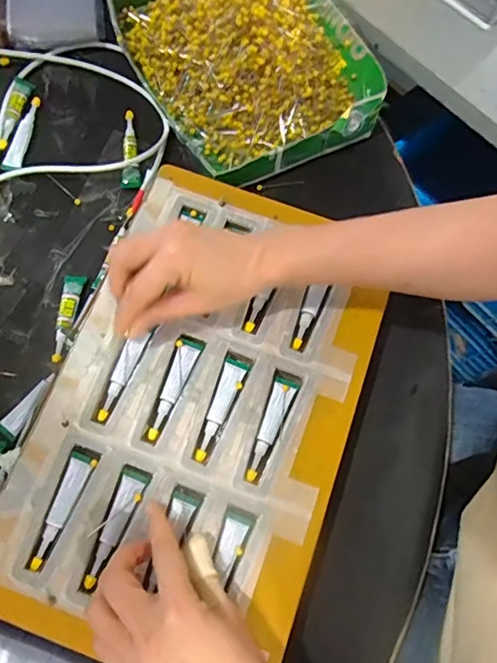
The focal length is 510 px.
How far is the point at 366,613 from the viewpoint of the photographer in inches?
16.00

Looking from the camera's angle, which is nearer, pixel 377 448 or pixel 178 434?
pixel 178 434

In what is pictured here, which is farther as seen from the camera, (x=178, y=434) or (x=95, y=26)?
(x=95, y=26)

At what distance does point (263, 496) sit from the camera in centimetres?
36.8

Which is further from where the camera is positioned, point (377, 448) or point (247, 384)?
point (377, 448)

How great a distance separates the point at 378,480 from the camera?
44.1cm

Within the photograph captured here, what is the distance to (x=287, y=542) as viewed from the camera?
1.180ft

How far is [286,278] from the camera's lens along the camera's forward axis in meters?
0.367

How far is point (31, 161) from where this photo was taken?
1.555 feet

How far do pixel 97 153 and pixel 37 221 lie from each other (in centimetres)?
8.5

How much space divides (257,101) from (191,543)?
1.279ft

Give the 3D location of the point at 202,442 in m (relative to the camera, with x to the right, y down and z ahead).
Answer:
(-0.035, 0.084, 0.380)

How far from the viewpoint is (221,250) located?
1.154 ft

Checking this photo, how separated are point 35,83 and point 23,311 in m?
0.243

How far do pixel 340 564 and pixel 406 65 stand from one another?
487mm

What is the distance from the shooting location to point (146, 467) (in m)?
0.368

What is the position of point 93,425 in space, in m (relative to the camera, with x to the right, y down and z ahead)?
(-0.116, 0.070, 0.373)

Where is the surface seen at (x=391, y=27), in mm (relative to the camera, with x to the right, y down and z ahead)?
(158, -340, 598)

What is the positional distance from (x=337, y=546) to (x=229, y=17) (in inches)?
18.64

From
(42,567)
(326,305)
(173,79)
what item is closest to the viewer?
(42,567)

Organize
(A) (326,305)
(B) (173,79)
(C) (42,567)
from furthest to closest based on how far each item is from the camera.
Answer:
(B) (173,79), (A) (326,305), (C) (42,567)

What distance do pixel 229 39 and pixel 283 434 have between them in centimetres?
36.0

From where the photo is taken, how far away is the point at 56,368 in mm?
398
